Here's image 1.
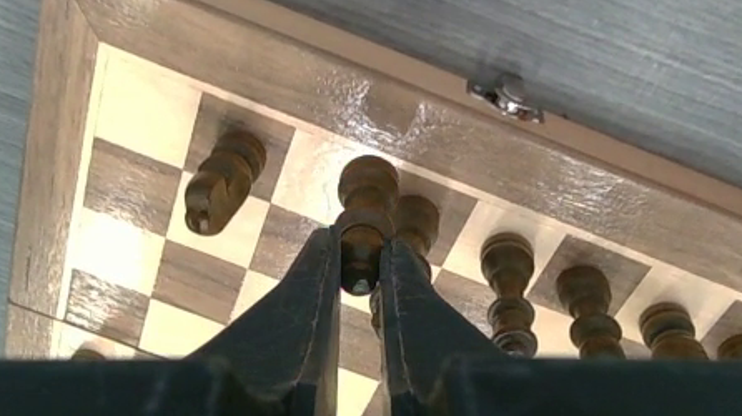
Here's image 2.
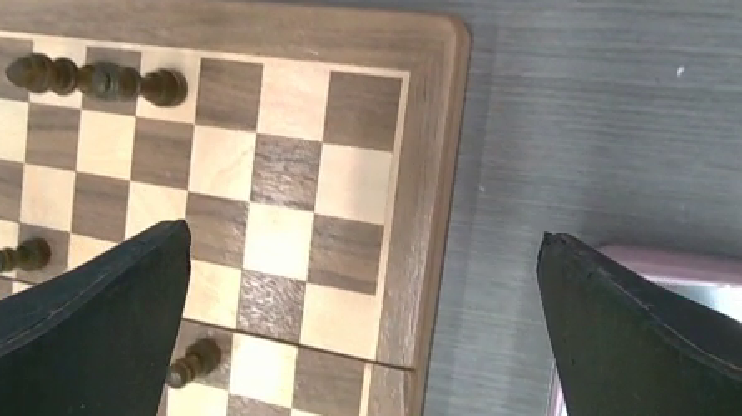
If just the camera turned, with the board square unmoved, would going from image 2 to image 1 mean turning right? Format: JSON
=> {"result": "yes"}
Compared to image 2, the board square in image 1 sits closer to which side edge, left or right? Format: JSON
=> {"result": "left"}
